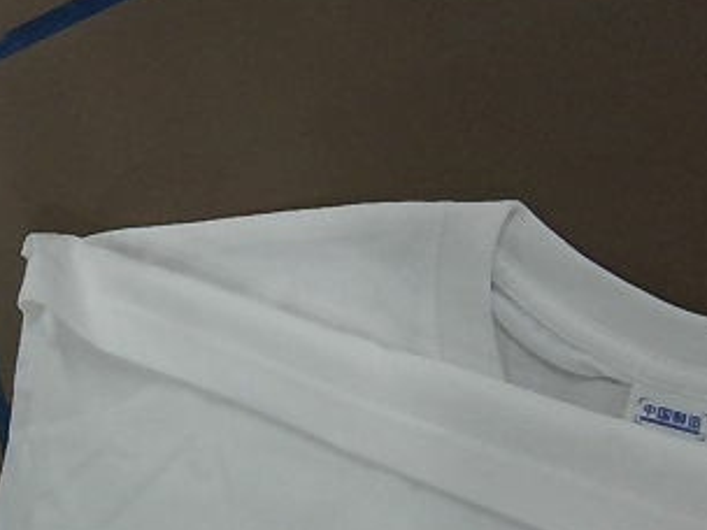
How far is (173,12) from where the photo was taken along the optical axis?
42.4 cm

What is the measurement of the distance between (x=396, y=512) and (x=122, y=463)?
115 millimetres

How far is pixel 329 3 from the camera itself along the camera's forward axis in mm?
408

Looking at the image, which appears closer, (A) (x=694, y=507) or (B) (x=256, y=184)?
(A) (x=694, y=507)

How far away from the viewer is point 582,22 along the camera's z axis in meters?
0.385

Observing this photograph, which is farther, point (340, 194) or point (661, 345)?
point (340, 194)

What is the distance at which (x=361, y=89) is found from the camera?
406mm

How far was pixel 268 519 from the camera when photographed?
0.424 metres

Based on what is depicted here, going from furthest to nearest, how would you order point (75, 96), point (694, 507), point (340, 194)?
point (75, 96)
point (340, 194)
point (694, 507)

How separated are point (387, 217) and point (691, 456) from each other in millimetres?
131

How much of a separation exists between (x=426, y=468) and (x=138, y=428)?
0.388 feet

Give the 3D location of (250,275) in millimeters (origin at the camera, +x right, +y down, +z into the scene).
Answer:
(-40, 4, 419)

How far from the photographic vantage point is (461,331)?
0.402m

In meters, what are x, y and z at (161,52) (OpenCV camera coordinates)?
(-0.077, -0.086, 0.426)

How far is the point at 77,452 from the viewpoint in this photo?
444mm

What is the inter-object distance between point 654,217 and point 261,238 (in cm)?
14.1

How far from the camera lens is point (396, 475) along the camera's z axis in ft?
1.347

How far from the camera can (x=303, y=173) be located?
0.414 meters

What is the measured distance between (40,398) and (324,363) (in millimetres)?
127

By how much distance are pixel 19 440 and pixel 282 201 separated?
0.516ft

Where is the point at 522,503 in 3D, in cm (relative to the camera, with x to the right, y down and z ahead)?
(5.9, 8.5, 39.9)

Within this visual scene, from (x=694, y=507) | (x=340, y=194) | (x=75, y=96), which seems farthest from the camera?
(x=75, y=96)

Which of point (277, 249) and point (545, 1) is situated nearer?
point (545, 1)
